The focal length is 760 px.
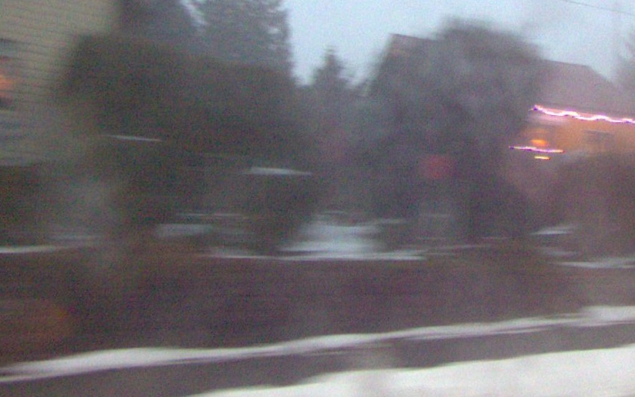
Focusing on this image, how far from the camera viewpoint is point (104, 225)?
8.47m

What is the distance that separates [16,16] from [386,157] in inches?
291

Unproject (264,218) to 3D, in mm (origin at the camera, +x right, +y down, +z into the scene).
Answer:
(-561, 225, 8685)

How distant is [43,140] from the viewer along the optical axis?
15578 mm

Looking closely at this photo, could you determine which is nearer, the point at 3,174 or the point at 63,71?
the point at 3,174

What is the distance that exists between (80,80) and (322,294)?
7374mm

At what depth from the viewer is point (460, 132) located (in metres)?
13.1

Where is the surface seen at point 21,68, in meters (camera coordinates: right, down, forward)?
(-5.39, -2.32, 15.53)

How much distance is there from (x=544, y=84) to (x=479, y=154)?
275cm

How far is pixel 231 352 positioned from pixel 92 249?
1590 mm

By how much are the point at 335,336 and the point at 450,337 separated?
4.17 ft

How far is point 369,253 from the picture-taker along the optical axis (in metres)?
8.91

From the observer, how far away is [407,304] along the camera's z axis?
904 cm

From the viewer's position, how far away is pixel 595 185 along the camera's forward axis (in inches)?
482

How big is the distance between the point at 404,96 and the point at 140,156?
612 centimetres

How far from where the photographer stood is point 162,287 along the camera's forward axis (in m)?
7.71

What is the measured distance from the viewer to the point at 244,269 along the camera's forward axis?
26.7ft

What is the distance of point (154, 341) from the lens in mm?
7580

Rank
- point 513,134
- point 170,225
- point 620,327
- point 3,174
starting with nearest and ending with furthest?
point 3,174 < point 170,225 < point 620,327 < point 513,134

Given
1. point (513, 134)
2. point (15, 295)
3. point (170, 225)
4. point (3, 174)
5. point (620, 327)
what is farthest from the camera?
point (513, 134)

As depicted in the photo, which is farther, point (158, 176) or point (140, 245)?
point (158, 176)

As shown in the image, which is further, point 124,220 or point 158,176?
point 158,176

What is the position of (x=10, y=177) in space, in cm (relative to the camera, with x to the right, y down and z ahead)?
(-276, -18, 761)
